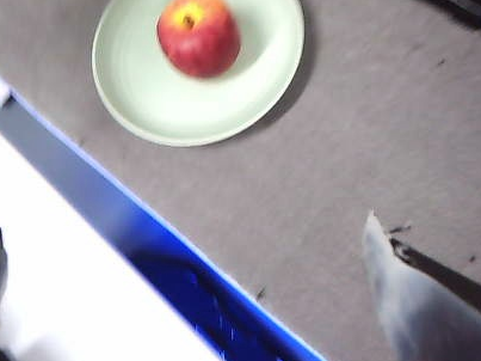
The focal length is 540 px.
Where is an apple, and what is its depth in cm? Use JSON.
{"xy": [197, 31], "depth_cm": 45.0}
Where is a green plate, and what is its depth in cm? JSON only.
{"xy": [173, 109], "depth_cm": 50.0}
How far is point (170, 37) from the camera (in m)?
0.46
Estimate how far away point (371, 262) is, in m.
0.13
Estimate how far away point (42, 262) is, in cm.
48.6
